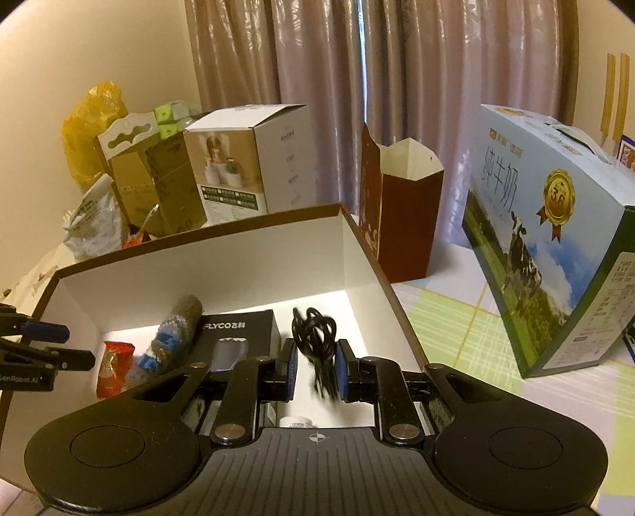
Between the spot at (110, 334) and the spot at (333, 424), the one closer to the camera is the spot at (333, 424).
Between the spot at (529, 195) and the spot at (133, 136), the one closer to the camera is the spot at (529, 195).
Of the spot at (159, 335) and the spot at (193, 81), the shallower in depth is the spot at (159, 335).
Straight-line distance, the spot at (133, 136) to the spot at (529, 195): 57.2 inches.
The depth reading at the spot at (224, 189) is 15.4 inches.
